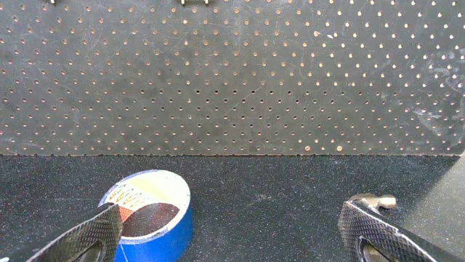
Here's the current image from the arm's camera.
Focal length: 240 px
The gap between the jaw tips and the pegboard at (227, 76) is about 0.25 m.
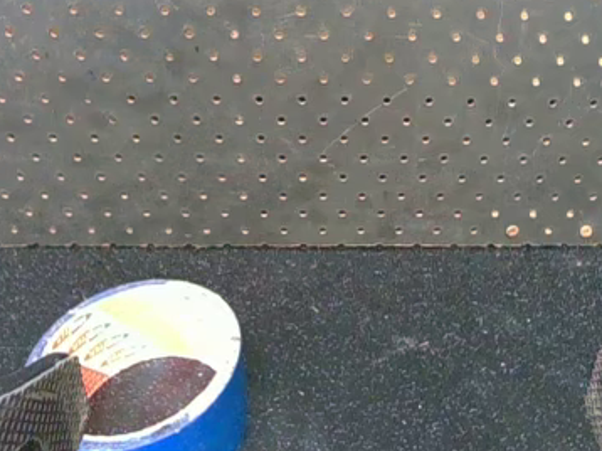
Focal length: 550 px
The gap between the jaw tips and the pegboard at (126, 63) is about 0.27 m.
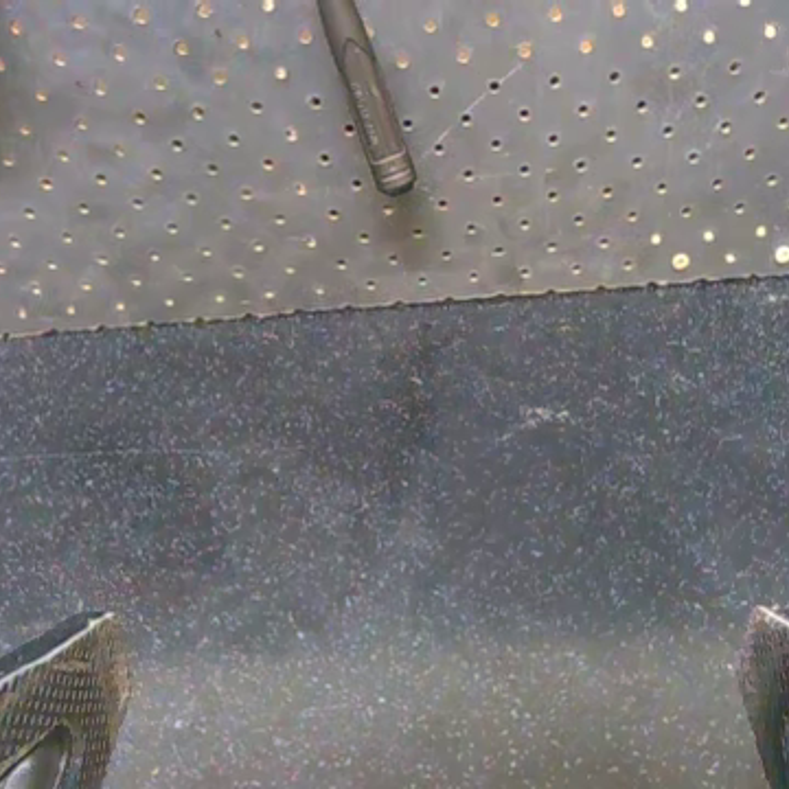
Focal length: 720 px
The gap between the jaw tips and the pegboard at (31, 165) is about 0.32 m.
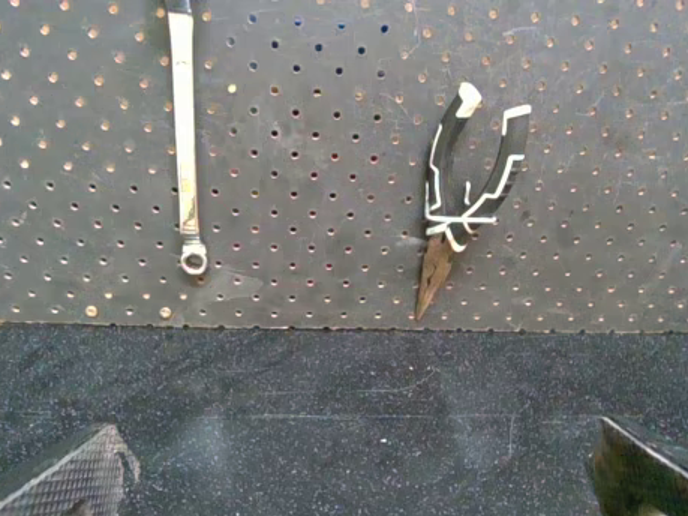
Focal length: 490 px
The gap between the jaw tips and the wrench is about 0.27 m.
